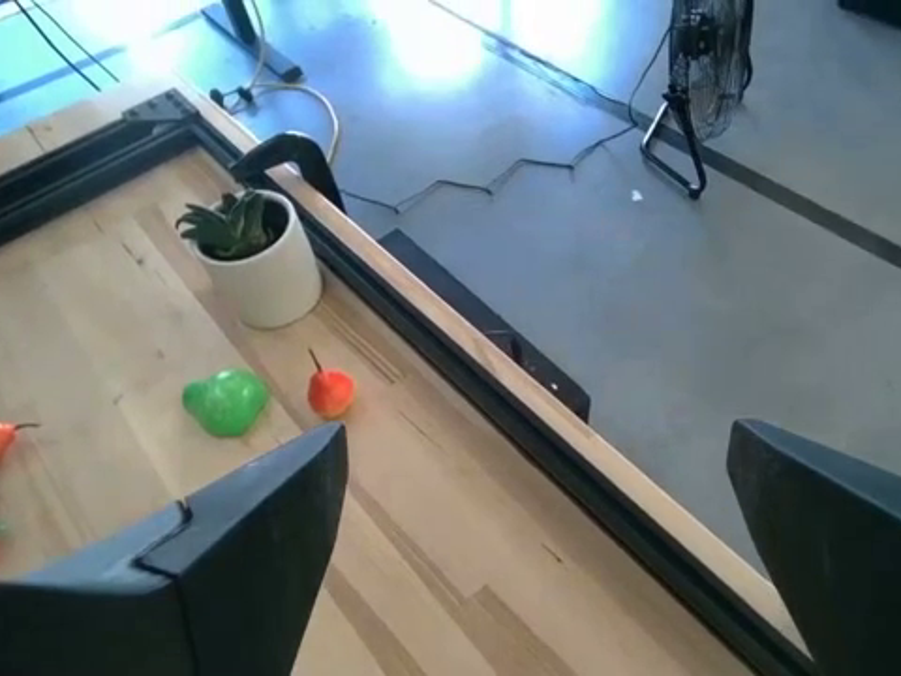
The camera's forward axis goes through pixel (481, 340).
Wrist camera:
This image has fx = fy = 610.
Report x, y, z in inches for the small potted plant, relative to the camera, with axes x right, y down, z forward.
(-6.8, -2.8, 16.7)

